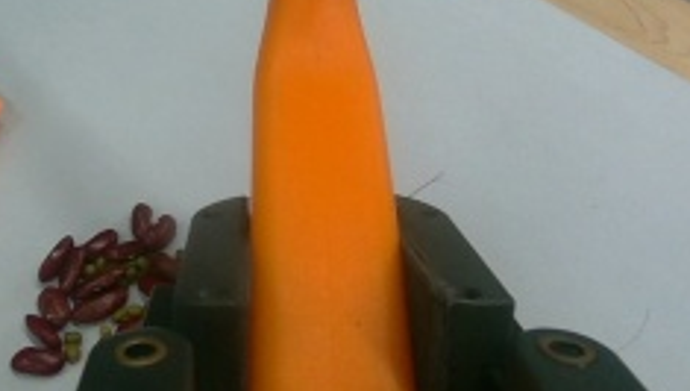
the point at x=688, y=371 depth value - 214 mm.
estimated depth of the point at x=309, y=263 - 90 mm.
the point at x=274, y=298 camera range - 86 mm.
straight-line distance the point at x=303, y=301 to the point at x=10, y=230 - 157 mm.
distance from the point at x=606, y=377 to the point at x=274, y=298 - 40 mm.
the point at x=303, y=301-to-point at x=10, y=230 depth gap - 116 mm.
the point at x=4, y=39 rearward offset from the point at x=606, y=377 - 185 mm.
